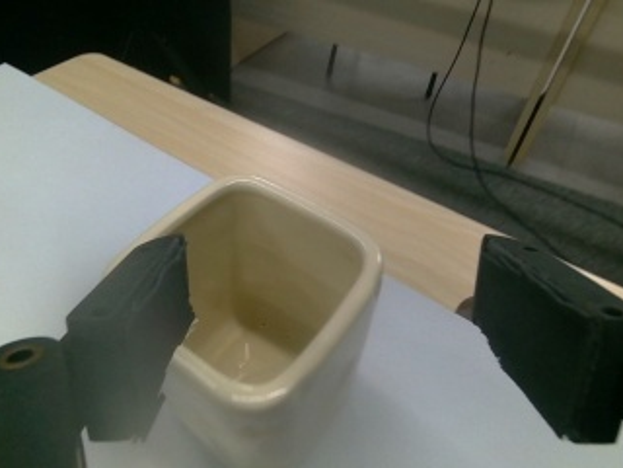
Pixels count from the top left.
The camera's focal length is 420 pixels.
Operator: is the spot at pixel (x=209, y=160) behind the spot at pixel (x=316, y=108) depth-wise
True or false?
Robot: false
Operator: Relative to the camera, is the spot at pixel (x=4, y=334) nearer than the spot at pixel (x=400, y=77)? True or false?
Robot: true
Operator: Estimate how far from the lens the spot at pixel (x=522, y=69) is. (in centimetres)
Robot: 117.0
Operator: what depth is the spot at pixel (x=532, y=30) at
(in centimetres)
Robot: 109.6
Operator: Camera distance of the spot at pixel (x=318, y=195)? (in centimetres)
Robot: 35.5
